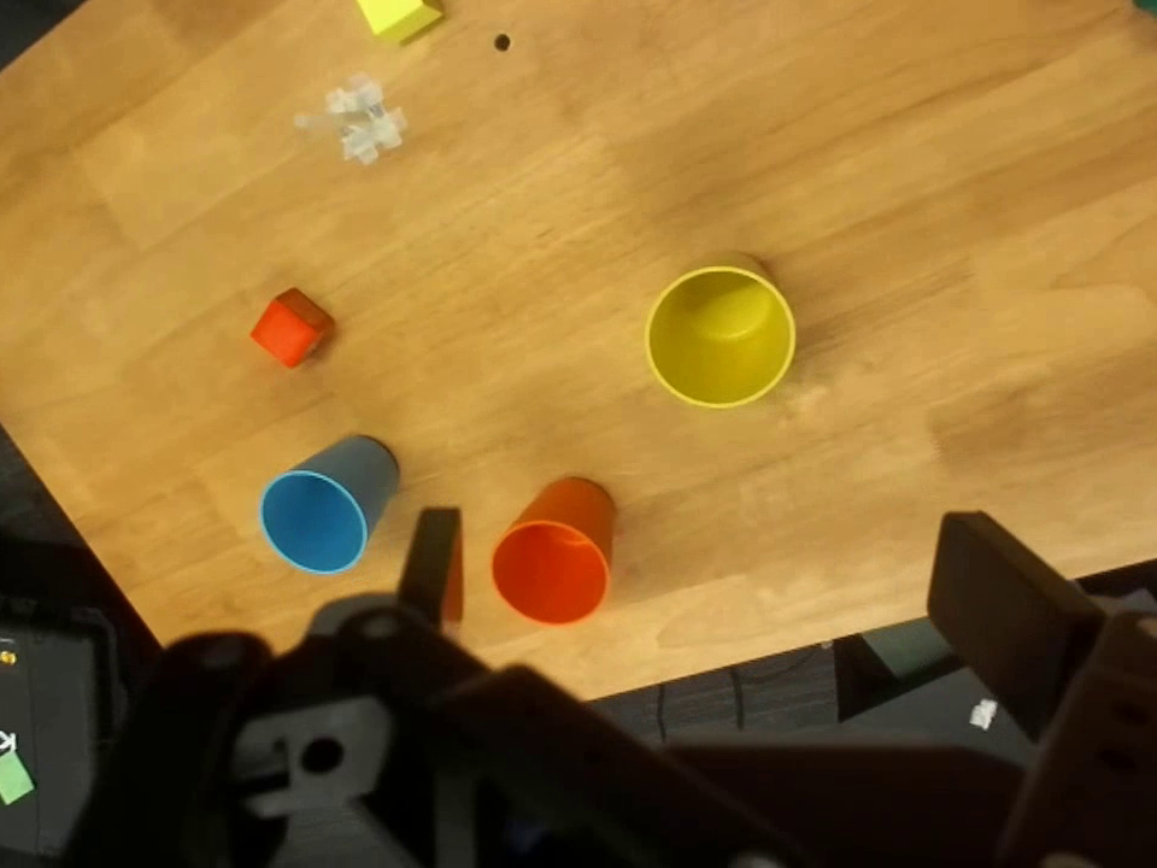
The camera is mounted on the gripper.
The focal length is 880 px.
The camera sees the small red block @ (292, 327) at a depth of 58.5 centimetres.
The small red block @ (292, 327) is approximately 4.0 centimetres in width.
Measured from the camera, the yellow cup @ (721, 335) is 54.4 centimetres away.
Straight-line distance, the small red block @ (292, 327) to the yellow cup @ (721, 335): 27.8 centimetres.
